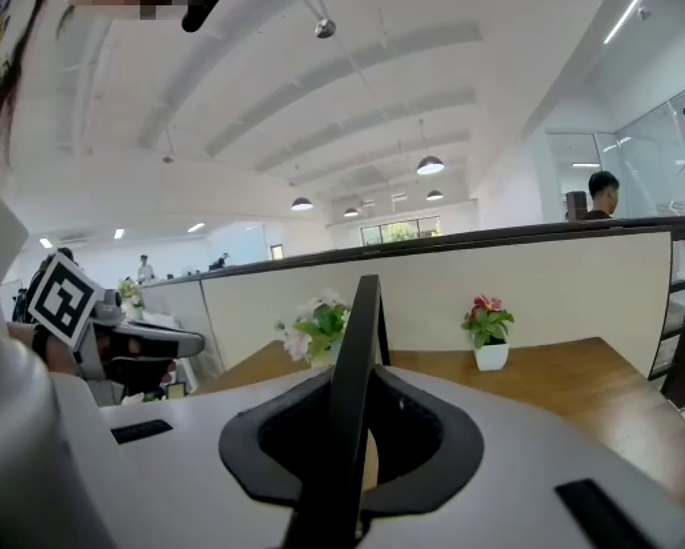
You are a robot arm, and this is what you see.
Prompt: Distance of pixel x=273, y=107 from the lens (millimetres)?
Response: 2725

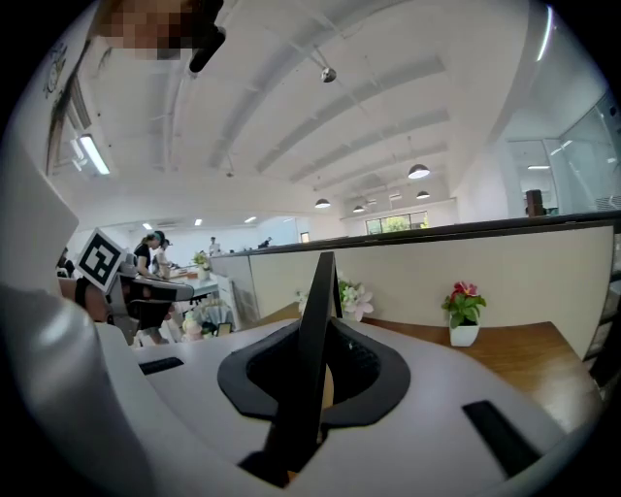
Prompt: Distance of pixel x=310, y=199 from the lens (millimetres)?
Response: 5689

